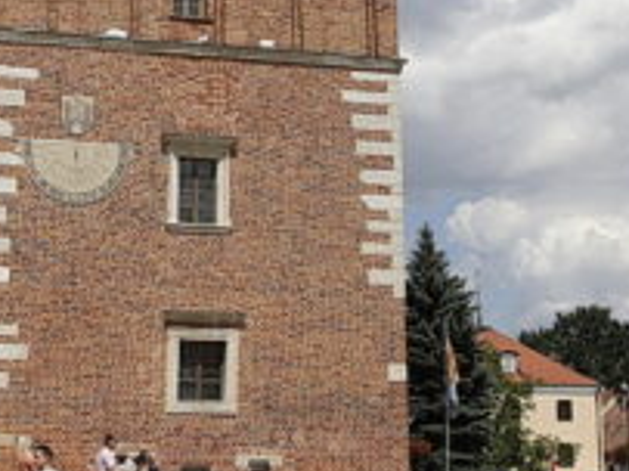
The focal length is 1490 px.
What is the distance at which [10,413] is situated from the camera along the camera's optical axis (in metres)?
26.4

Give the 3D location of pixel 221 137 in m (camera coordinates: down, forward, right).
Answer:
(-1.86, 28.32, -1.78)

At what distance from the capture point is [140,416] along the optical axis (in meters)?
27.1

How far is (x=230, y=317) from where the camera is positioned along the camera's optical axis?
27.8 metres

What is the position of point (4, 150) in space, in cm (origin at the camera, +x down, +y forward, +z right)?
(-155, 2687, -567)

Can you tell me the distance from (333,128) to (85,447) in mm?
7816

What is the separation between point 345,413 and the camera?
93.3ft

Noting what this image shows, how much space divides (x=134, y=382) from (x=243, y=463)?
248 cm

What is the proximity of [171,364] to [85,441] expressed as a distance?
212 centimetres

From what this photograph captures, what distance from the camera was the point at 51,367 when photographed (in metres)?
26.7

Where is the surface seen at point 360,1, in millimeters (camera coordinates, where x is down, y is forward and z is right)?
(-4704, 30137, 903)

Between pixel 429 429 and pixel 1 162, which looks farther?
pixel 429 429

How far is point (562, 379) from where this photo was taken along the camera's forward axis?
82.9 meters

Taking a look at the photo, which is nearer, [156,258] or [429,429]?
[156,258]

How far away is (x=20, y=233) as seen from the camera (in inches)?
1056

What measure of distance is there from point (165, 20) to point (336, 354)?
7181mm

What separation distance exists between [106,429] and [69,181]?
4565mm

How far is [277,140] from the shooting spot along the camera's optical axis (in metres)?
28.8

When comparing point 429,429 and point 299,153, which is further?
point 429,429

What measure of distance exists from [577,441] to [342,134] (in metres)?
56.8

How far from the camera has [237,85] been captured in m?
28.7
